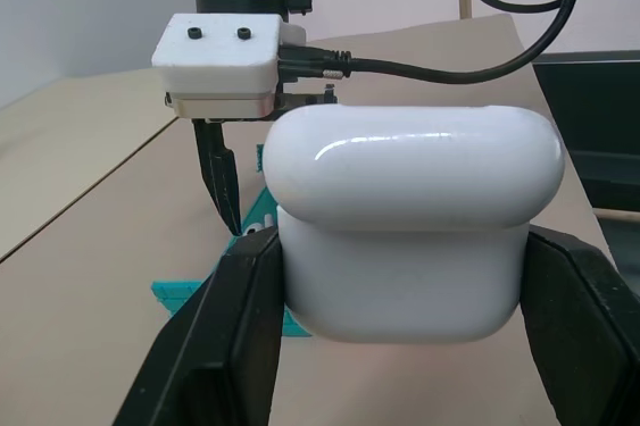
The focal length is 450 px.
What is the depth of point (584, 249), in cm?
7.7
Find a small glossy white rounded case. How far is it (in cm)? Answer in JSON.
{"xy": [407, 208], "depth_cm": 7.3}
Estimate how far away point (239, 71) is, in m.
0.17
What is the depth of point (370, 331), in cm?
9.0
